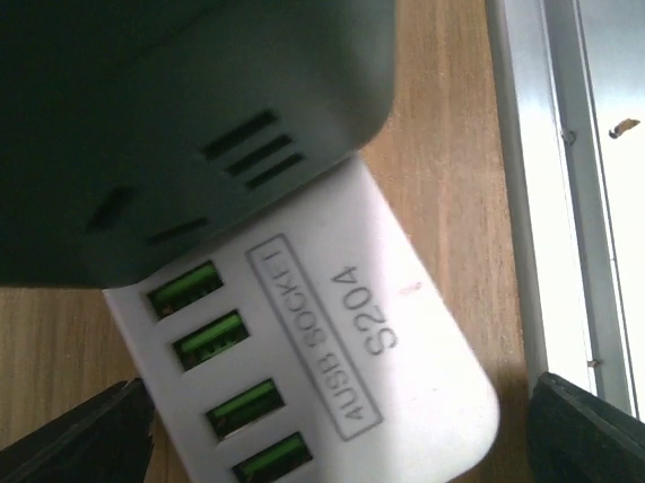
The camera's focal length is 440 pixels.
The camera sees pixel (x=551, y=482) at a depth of 8.0cm.
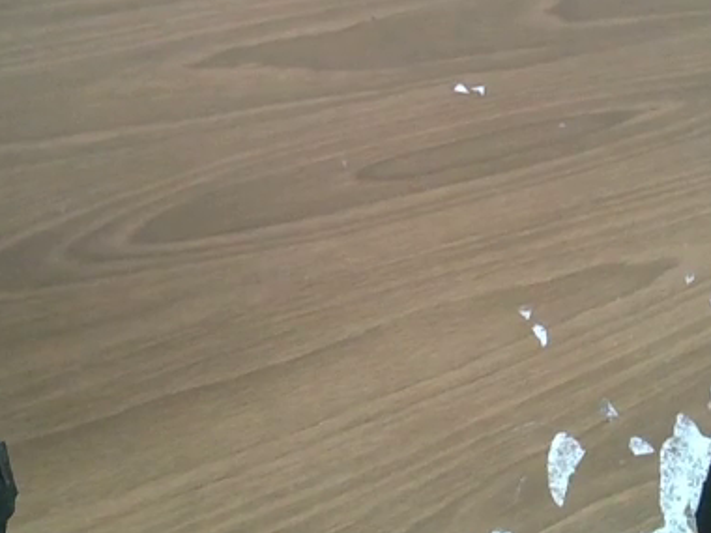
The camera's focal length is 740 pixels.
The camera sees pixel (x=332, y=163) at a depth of 31.5cm.
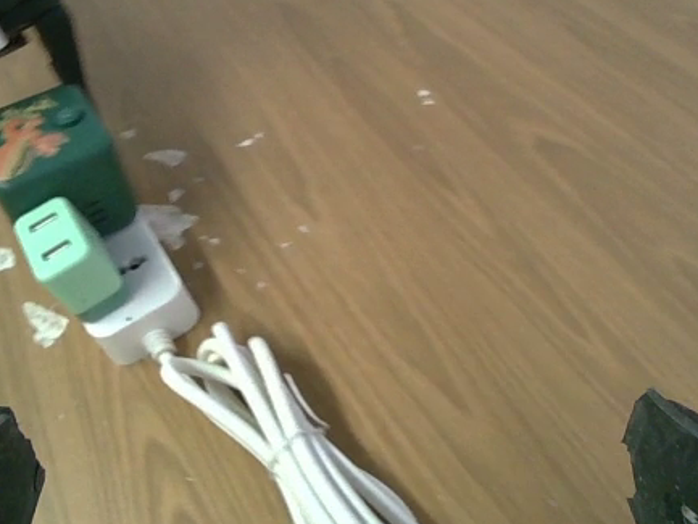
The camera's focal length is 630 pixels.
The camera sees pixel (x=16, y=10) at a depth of 30.5cm.
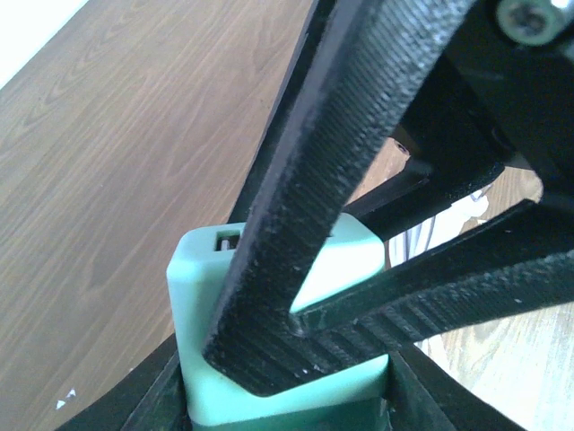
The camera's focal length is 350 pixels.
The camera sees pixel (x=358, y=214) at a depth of 9.6cm.
